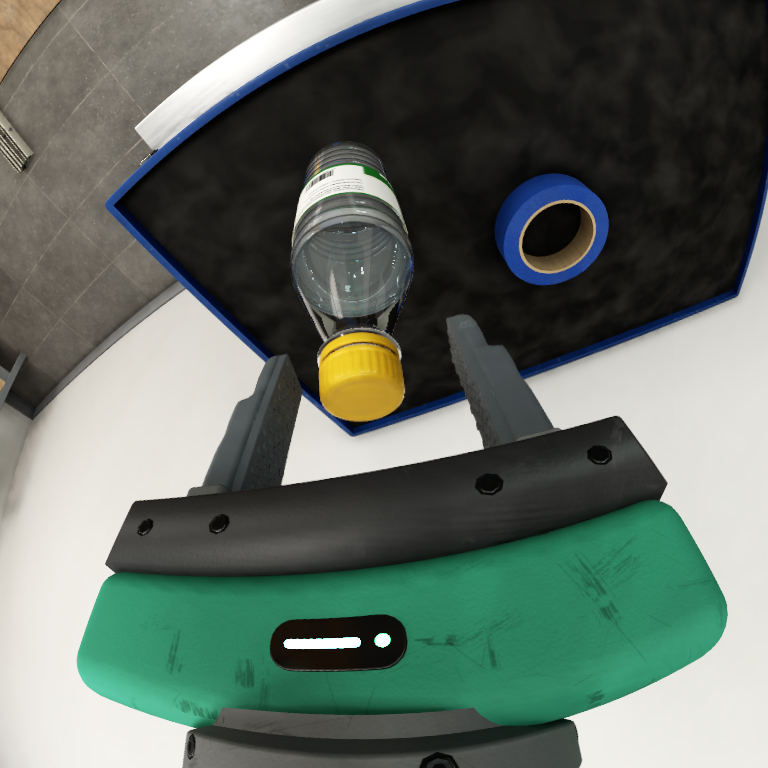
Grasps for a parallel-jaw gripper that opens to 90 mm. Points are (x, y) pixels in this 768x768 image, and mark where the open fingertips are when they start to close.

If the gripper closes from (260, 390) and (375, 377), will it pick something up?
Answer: No

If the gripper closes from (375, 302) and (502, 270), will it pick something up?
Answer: No

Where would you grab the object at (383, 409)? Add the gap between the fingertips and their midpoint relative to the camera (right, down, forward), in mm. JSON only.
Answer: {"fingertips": [[290, 344], [423, 332]], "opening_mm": 55, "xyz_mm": [-11, -19, 149]}

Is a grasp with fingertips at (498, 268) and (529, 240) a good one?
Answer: Yes

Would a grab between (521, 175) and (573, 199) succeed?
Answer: No

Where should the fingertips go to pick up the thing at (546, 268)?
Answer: [[499, 269], [531, 243]]

